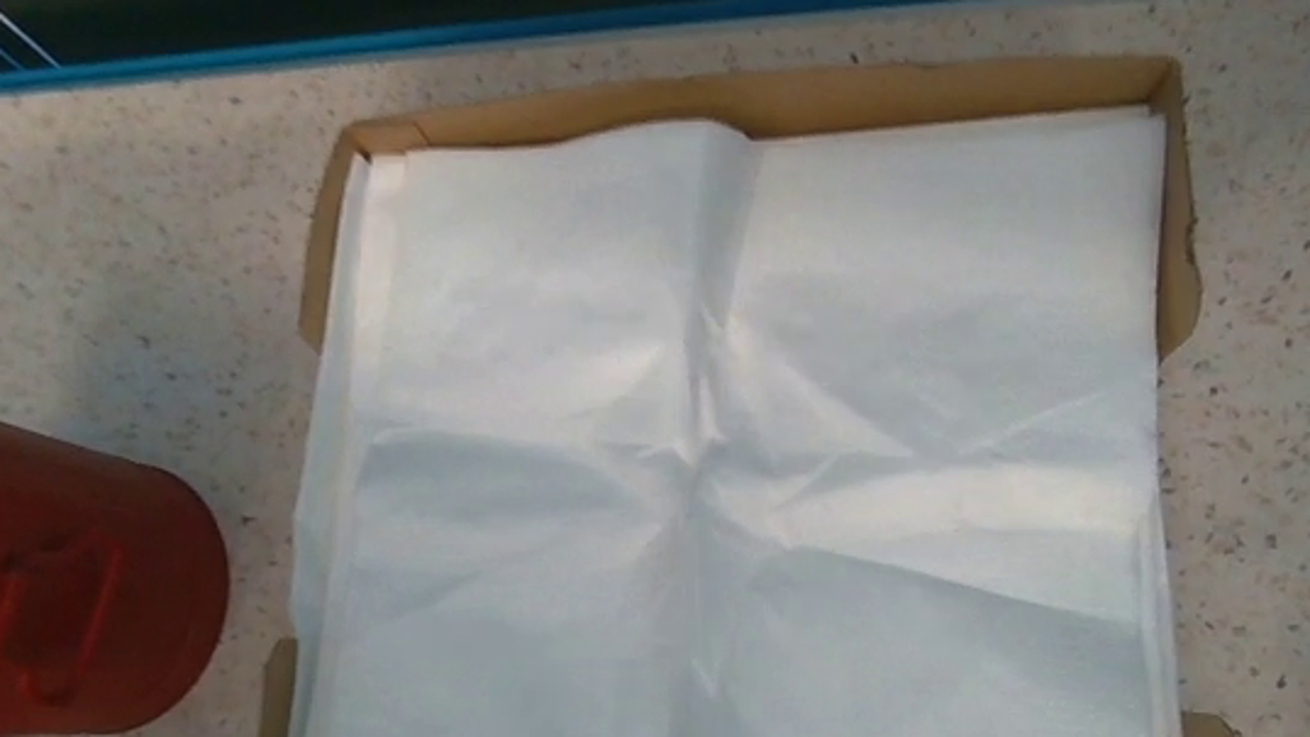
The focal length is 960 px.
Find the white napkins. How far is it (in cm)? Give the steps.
Location: (725, 491)
Opposite edges: (296, 558), (1159, 519)
Size in pixels = √((1159 - 296)² + (558 - 519)²) = 864 px
Actual size ≈ 20.9 cm
Distance = focal length × actual size / size in pixels = 960 × 20.9 / 864 = 23.2 cm
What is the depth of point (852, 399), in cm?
22.8
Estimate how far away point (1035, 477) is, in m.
0.214
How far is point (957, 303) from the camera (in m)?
0.227
